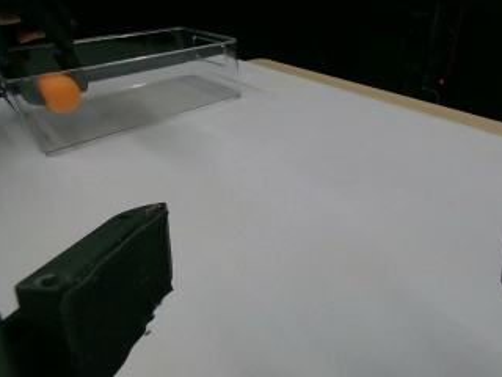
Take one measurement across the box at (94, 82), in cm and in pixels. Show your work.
Actual span ≈ 25.6 cm
Edge pixels: (13, 107), (236, 40)
Span in the image = √((236 - 13)² + (107 - 40)²) = 233 px
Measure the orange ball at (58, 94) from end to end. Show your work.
Actual span ≈ 3.7 cm
Edge pixels: (58, 74), (58, 112)
Span in the image = 112 - 74 = 38 px
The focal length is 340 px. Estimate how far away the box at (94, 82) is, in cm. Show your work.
Depth = focal length × actual span / span in the image = 340 × 25.6 / 233 = 37.4 cm
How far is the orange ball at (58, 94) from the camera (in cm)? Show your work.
Depth = focal length × actual span / span in the image = 340 × 3.7 / 38 = 33.1 cm
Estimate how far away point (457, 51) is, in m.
1.534
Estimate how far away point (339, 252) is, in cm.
23.4
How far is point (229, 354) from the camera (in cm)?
17.5
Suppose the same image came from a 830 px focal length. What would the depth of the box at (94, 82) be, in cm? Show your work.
Depth = focal length × actual span / span in the image = 830 × 25.6 / 233 = 91.2 cm
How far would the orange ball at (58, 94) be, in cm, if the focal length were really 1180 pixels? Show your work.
Depth = focal length × actual span / span in the image = 1180 × 3.7 / 38 = 114.9 cm
